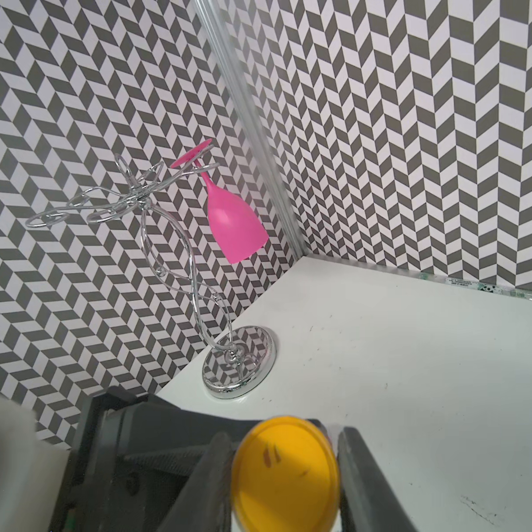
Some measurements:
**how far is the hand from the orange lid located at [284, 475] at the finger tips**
0.4 inches.

